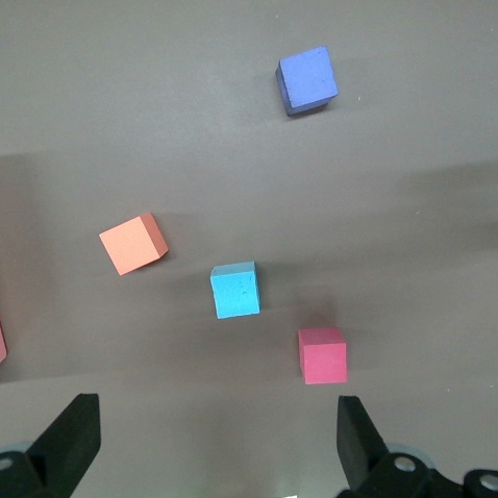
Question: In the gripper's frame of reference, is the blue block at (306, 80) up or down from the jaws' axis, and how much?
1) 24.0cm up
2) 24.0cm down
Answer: 1) 24.0cm up

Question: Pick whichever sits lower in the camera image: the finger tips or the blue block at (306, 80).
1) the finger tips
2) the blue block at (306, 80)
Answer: 1) the finger tips

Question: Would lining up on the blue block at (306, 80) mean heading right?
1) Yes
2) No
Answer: 1) Yes

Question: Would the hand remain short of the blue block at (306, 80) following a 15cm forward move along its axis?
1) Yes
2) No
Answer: 1) Yes

